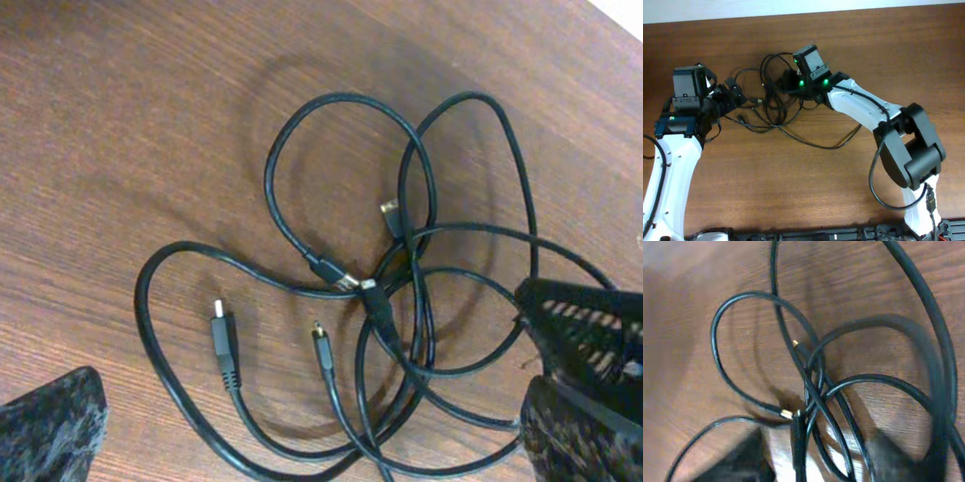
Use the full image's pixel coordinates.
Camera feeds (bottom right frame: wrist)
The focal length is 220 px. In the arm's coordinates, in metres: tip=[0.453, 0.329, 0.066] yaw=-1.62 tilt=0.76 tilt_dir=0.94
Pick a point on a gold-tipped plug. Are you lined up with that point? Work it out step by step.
Gold-tipped plug: pixel (786, 413)
Going straight down, the gripper lands at: (884, 407)
Offset right in the image ≈ -0.097 m
Offset up in the image ≈ -0.021 m
Image right, in the arm's axes = (cos(yaw), sin(yaw)) = (cos(-1.62), sin(-1.62)) = (-0.049, -0.999)
Image up, in the arm's axes = (-sin(yaw), cos(yaw)) = (0.999, -0.049)
Move = offset right × image right + offset up × image up = -0.097 × (-0.049, -0.999) + (-0.021) × (0.999, -0.049) = (-0.016, 0.098) m
New position = tip + move = (0.453, 0.329) + (-0.016, 0.098) = (0.437, 0.427) m
Length of the move = √((-0.016)² + 0.098²) = 0.099 m
Lined up (within 0.02 m)? 0.099 ≥ 0.02, so no
